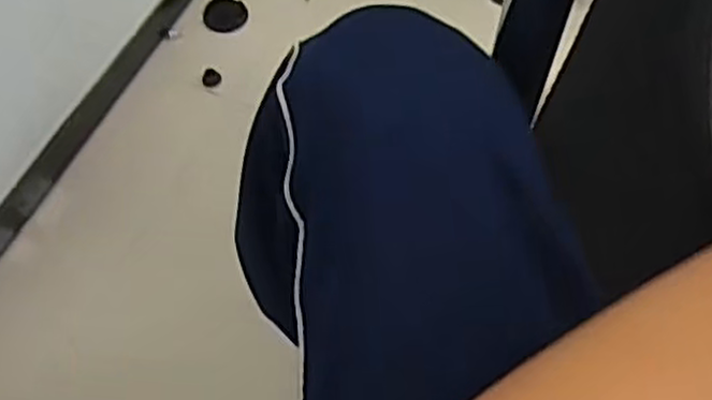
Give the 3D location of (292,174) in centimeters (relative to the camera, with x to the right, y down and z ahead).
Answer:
(-2.5, -1.0, 31.5)

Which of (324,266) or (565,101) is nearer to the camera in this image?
(324,266)

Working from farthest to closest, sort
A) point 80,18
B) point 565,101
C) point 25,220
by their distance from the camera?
point 80,18 > point 25,220 > point 565,101

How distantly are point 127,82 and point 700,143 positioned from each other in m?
0.727

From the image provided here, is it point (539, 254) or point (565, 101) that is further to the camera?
point (565, 101)

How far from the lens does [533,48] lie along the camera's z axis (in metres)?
0.347

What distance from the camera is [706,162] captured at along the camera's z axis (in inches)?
11.72

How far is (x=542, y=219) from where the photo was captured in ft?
0.979

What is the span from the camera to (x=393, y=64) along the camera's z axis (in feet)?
0.983

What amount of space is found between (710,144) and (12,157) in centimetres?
72.4

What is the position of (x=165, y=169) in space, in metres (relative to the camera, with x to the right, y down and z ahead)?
(-0.213, -0.034, 0.882)

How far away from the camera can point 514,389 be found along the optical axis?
0.246 meters

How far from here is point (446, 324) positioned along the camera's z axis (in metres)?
0.278

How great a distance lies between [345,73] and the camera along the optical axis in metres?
0.309

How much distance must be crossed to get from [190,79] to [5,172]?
227 millimetres

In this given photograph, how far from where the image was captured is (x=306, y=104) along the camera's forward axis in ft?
1.037

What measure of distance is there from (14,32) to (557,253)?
0.704 m

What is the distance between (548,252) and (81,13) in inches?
29.48

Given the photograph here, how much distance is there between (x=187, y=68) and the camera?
3.051 feet

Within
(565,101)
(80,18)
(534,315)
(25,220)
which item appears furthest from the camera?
(80,18)

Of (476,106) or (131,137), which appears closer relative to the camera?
(476,106)

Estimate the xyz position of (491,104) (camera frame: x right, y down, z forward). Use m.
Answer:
(0.051, -0.036, 0.302)

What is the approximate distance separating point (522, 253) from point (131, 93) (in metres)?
0.682
